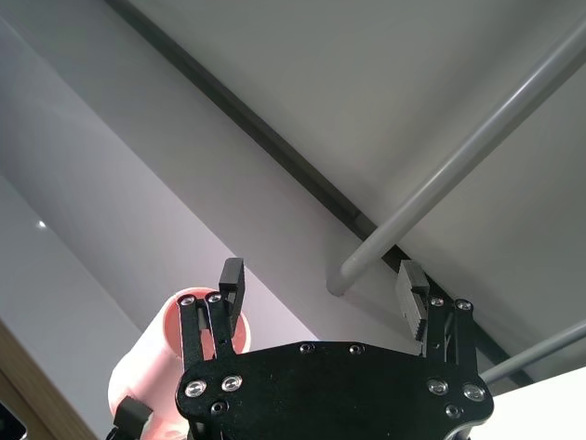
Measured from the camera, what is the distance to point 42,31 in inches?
36.73

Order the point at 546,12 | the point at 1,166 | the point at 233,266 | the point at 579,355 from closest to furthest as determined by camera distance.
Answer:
the point at 233,266, the point at 546,12, the point at 579,355, the point at 1,166

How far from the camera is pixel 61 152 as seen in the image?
37.52 inches

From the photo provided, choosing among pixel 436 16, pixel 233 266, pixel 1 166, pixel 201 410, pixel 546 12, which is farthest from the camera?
pixel 1 166

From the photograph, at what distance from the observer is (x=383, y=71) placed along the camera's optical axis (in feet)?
2.656

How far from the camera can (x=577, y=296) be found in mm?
765

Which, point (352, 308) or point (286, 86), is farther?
point (286, 86)

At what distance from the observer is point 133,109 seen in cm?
90.3

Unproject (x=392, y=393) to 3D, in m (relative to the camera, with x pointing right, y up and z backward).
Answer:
(0.029, -0.050, -0.104)

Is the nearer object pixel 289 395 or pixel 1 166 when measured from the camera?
pixel 289 395

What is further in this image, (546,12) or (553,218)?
(553,218)

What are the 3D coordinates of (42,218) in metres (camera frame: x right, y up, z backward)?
(-0.783, 0.006, -1.143)

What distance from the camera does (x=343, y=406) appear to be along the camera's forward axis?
0.099 m

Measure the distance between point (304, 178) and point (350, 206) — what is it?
0.156m

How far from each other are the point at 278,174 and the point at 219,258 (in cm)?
35.2

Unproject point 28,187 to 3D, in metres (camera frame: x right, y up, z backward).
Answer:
(-0.809, 0.099, -1.119)

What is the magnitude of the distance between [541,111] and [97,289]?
3.951 ft

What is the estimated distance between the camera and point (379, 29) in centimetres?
78.5

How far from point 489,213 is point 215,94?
0.844 metres

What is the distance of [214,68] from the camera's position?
1.070 metres

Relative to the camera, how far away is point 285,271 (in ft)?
2.550

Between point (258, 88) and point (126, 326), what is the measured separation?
77.4 centimetres

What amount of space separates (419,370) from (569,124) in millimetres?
769
